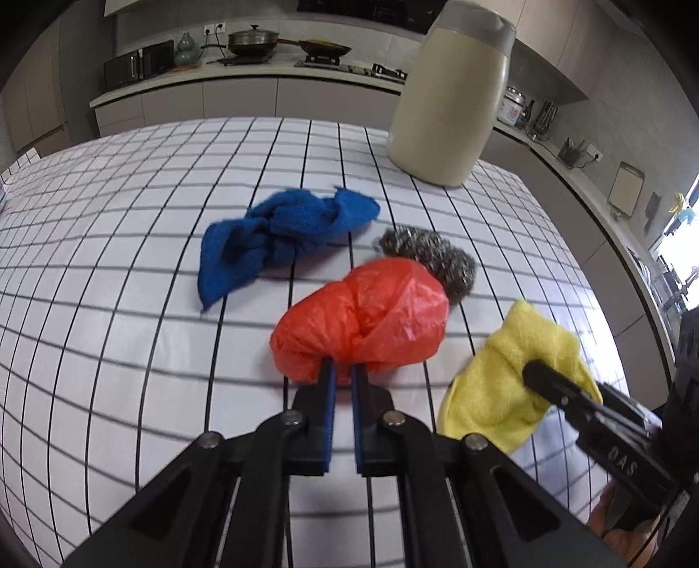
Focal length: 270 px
the steel wool scrubber z-depth (centimetres): 18
the blue cloth vs the spot at (428, 343) nearer: spot at (428, 343)
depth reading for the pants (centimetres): Not in this picture
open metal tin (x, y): No open metal tin visible
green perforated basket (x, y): No green perforated basket in this image
